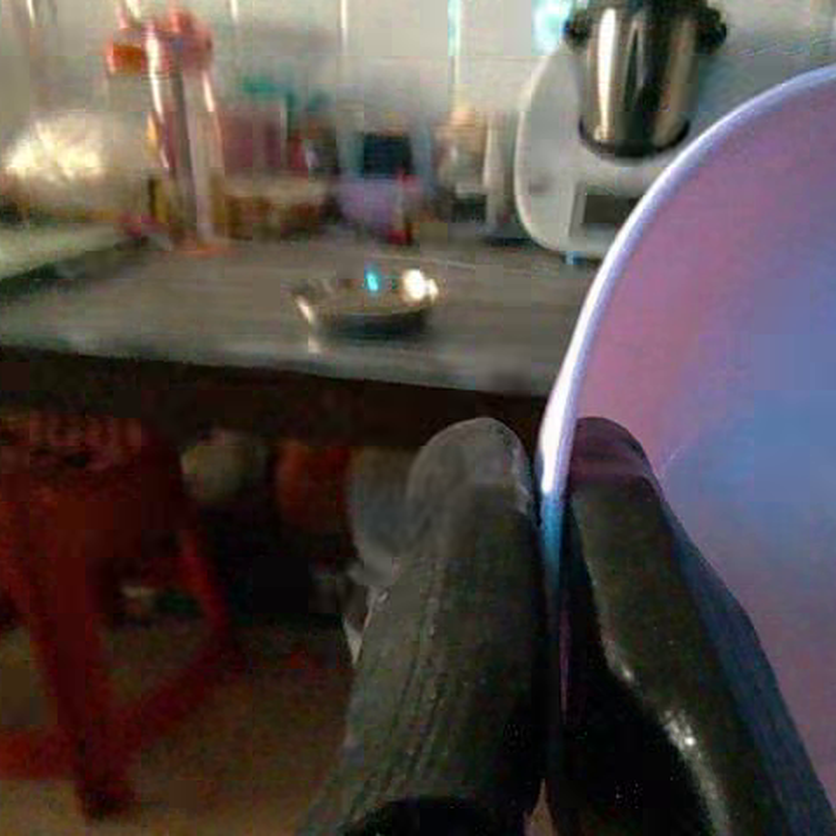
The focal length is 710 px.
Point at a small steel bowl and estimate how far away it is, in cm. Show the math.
Pixel: (380, 300)
Endpoints: (293, 299), (438, 299)
Span in pixels = 438 - 293 = 145 px
True span ~ 12.5 cm
Depth = focal length * true span / span in pixels = 710 * 12.5 / 145 = 61.2 cm
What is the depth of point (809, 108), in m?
0.094
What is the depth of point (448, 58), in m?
1.069
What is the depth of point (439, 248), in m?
0.925
